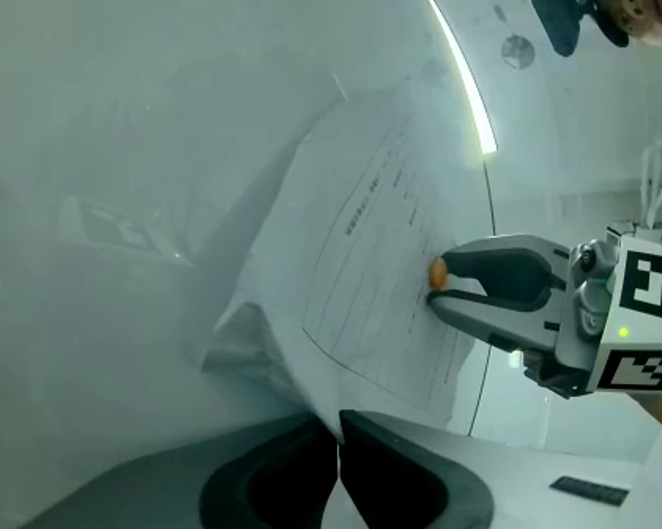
Find out if the spot at 204,353 is farther than 30 mm from the camera

yes

Determine the distance from the spot at 445,329 to the spot at 546,344. Use millimetres. A rough figure will do. Reply in plain English.

About 106 mm, straight-line.

Find the distance between the spot at 341,295 and the camera. Use millimetres. A rough figure will do. Reply in plain English.

Depth: 122 mm.

What's the depth of the spot at 369,353 in this frame? Use millimetres. A rough figure will do. Reply in plain English.

Around 134 mm.

Which is nearer in depth, the spot at 445,329 or the spot at 546,344? Reply in plain English.

The spot at 546,344, it seems.

Please report the distance between the lens and the spot at 536,276. Use millimetres. A rough figure will do. Reply in plain English.

The spot at 536,276 sits about 162 mm away.

How far would I have to move to get from the spot at 204,353 to the spot at 514,307 in a straight line? Use millimetres. A rough figure will do. Reply in plain English.

186 mm or so.

